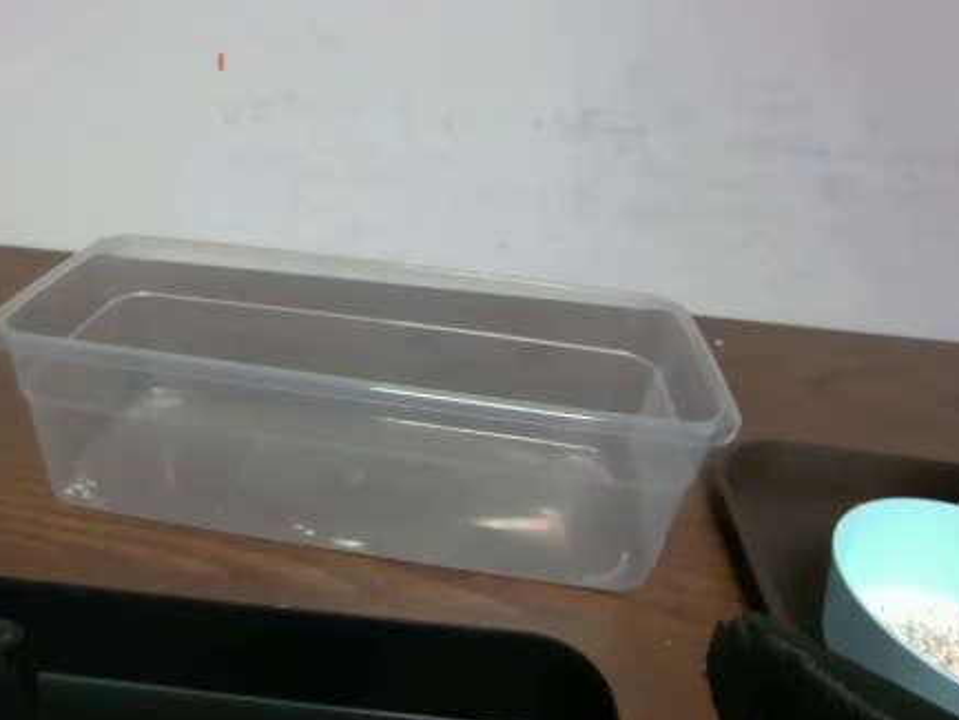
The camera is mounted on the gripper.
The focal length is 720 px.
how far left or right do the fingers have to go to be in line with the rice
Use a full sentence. Measured left/right from the fingertips, the rice sits 24.4 centimeters right.
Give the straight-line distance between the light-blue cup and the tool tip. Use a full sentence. Distance from the claw tips to the light-blue cup is estimated at 32.8 centimeters.
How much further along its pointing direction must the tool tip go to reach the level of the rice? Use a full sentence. Along the tool axis, the rice sits beyond the tool tip by 15.3 centimeters.
